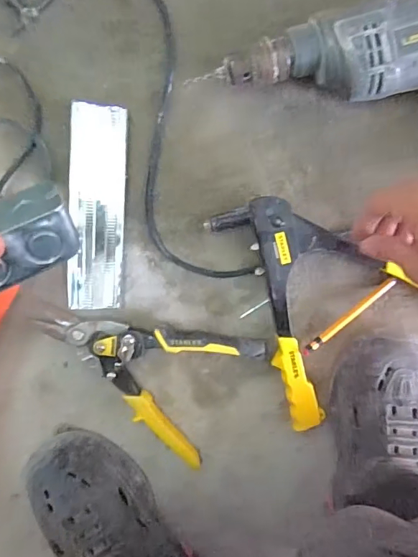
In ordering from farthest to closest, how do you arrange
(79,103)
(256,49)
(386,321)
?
(386,321) → (79,103) → (256,49)

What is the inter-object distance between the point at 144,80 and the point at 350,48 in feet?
0.644

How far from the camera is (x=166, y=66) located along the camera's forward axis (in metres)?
0.443

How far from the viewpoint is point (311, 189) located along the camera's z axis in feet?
1.533

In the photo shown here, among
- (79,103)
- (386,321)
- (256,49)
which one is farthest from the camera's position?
(386,321)

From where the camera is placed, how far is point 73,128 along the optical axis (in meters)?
0.433

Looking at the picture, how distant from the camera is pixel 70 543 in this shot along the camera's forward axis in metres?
0.462

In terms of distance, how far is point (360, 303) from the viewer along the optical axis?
466mm

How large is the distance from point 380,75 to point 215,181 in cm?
18.0

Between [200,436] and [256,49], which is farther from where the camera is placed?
[200,436]

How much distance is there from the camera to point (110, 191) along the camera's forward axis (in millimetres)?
449

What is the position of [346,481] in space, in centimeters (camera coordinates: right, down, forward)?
(14.3, 21.2, 46.3)

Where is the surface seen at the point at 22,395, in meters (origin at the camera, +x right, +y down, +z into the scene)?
(-0.206, 0.129, 0.490)

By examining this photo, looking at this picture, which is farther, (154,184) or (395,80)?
(154,184)

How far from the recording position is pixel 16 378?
486 millimetres

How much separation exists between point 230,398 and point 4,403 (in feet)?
0.818

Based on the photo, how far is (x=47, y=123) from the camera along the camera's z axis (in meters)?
0.451

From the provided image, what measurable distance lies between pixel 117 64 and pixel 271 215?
0.712 ft

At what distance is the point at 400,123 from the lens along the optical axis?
1.521 feet

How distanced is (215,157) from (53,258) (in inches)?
8.11

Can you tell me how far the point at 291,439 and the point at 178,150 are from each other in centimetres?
34.0

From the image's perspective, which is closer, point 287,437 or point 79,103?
point 79,103

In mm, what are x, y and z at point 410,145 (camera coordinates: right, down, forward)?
(211, -140, 466)
